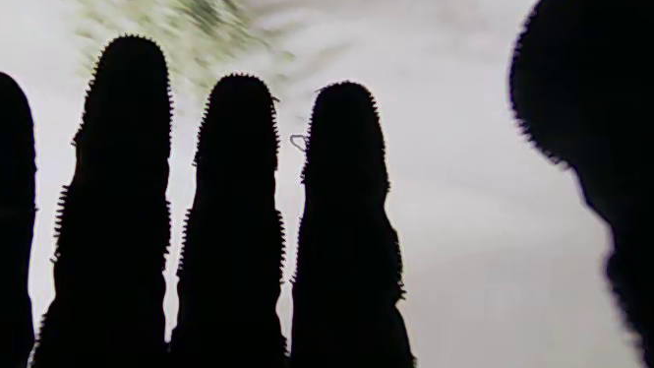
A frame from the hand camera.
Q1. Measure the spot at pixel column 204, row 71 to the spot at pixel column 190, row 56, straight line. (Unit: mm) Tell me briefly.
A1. Best guess: 17 mm.

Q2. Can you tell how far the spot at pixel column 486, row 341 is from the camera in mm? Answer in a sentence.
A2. The spot at pixel column 486, row 341 sits about 553 mm away.

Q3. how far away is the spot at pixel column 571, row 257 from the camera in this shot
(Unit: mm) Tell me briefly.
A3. Close to 557 mm.

